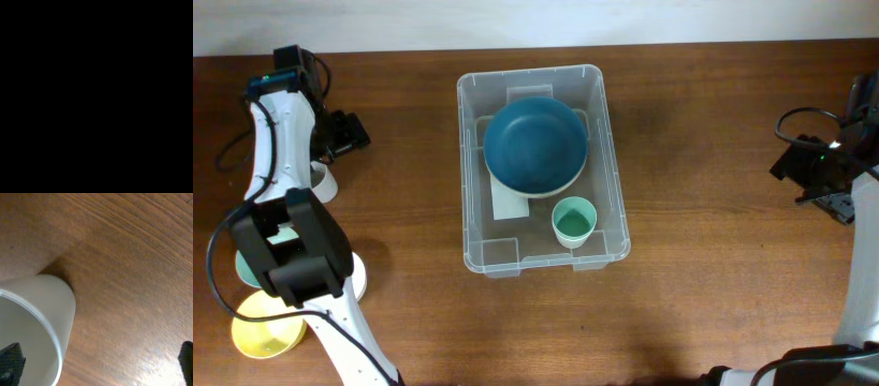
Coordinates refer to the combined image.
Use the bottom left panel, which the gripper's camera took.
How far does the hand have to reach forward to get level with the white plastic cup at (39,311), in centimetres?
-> 0.9 cm.
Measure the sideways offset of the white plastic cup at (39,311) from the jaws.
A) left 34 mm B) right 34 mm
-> A
